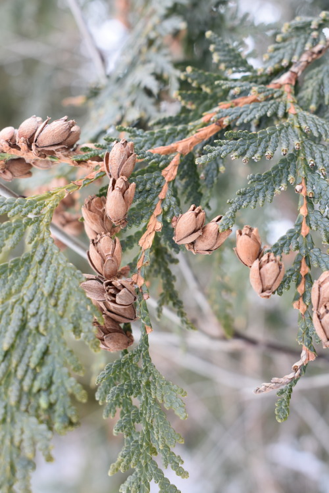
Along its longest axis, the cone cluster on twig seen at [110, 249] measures 4.8cm.
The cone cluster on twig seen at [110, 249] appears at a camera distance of 14.4cm.
